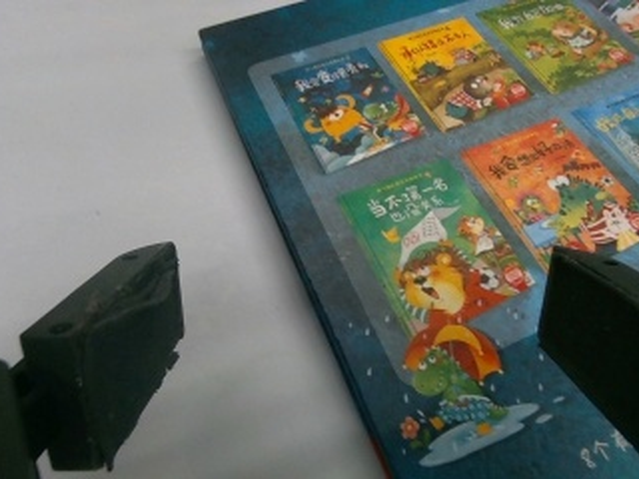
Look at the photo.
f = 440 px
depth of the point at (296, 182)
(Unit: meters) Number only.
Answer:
0.14
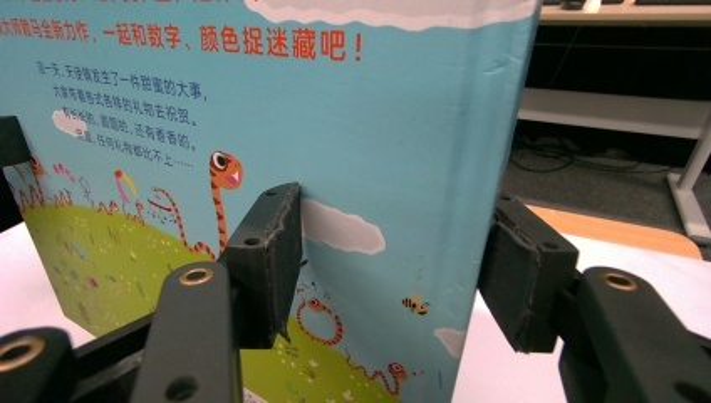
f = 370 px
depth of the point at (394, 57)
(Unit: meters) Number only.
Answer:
0.07
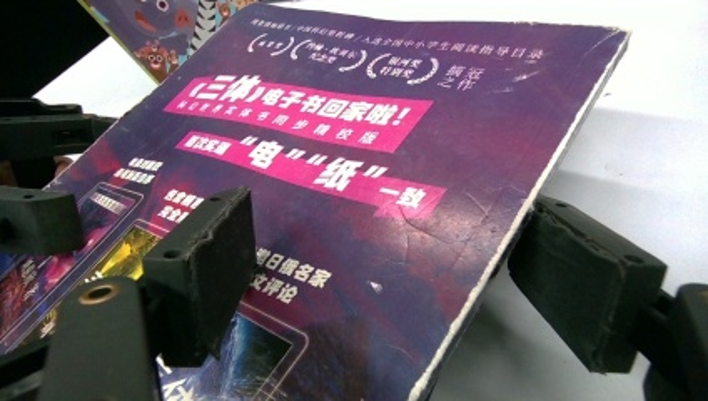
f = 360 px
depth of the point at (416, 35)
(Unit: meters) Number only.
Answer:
0.14
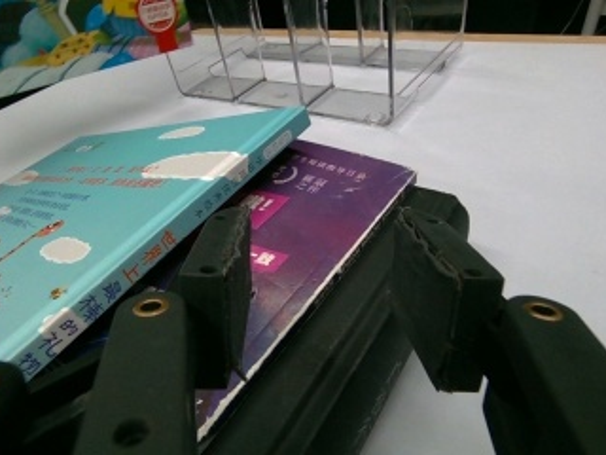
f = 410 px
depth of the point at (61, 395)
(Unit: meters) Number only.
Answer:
0.06
